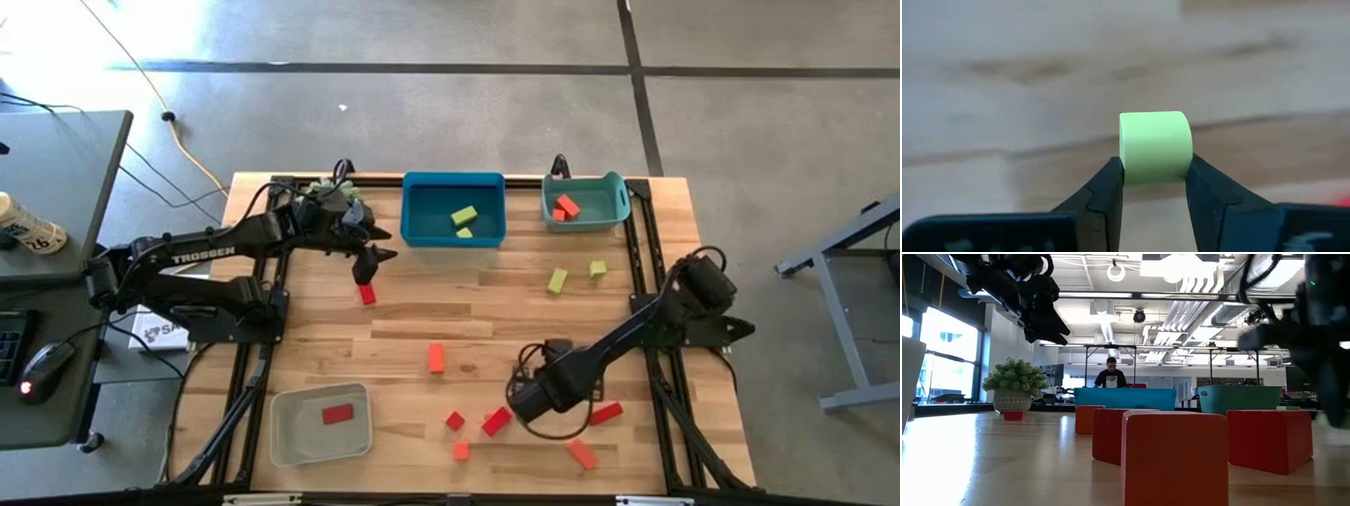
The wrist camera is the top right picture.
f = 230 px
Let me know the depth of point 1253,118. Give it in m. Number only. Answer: 0.13
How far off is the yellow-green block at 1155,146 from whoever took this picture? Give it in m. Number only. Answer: 0.09
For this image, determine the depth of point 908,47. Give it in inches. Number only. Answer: 4
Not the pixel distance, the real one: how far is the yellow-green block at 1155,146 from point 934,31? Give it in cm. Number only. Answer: 12
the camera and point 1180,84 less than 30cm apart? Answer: yep
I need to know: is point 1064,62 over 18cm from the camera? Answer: nope
